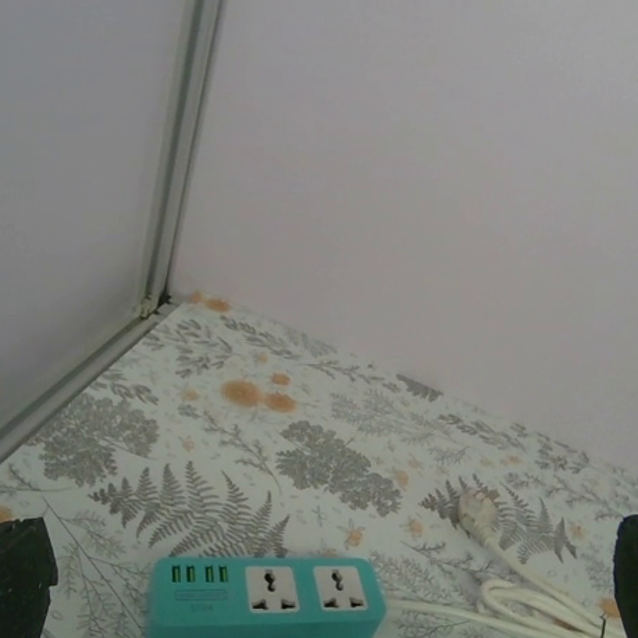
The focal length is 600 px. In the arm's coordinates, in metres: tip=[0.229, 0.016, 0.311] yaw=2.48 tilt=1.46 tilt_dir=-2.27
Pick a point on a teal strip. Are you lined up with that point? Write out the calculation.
Teal strip: pixel (270, 601)
Going straight down, the gripper lands: below the picture
Offset right in the picture ≈ 0.052 m
Offset up in the picture ≈ 0.180 m
Picture right, in the arm's axes = (cos(yaw), sin(yaw)) = (cos(2.48), sin(2.48)) = (-0.789, 0.614)
Picture up, in the arm's axes = (-sin(yaw), cos(yaw)) = (-0.614, -0.789)
Move = offset right × picture right + offset up × picture up = 0.052 × (-0.789, 0.614) + 0.180 × (-0.614, -0.789) = (-0.152, -0.110) m
Goal = tip + move = (0.229, 0.016) + (-0.152, -0.110) = (0.077, -0.094) m
Distance to move = √((-0.152)² + (-0.110)²) = 0.188 m
Lined up (within 0.02 m)? 0.188 ≥ 0.02, so no
